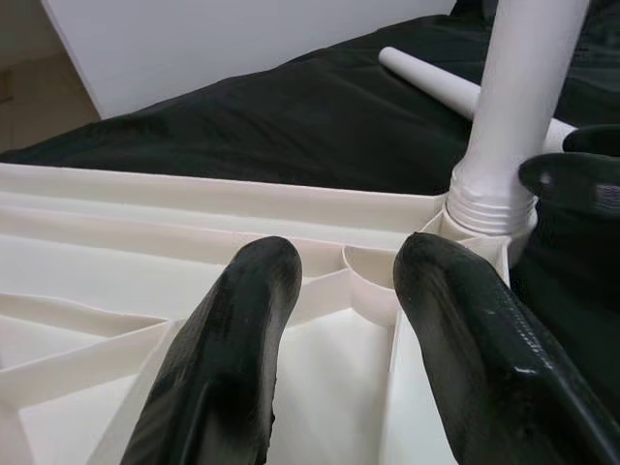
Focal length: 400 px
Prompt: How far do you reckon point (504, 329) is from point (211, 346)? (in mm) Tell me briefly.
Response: approx 45 mm

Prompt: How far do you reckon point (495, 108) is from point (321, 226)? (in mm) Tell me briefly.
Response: approx 126 mm

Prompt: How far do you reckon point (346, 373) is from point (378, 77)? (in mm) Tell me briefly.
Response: approx 396 mm

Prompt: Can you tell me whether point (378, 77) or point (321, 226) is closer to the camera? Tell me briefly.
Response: Point (321, 226) is the nearer one.

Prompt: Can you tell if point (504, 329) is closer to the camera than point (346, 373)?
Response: Yes

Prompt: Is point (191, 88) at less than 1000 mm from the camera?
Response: Yes

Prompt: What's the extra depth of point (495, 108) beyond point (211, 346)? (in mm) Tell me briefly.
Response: by 136 mm

